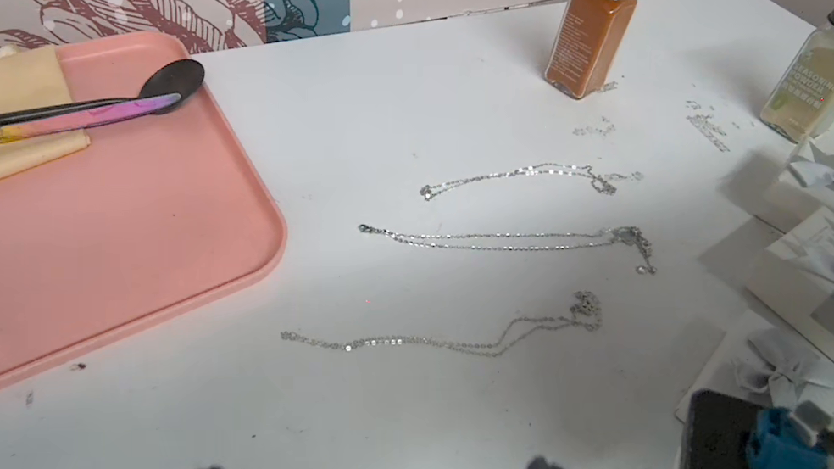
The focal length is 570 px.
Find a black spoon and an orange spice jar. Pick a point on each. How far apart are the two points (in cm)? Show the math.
Black spoon: pixel (181, 78), depth ~ 43.5 cm
Orange spice jar: pixel (599, 11), depth ~ 45.4 cm
Difference across the image ~ 32.9 cm
Depth difference = 45.4 - 43.5 = 1.9 cm
Total distance = sqrt(difference across the image**2 + depth difference**2) = sqrt(32.9**2 + 1.9**2) = 33.0 cm
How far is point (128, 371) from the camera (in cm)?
29.0
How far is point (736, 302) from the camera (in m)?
0.362
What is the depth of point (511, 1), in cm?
66.0
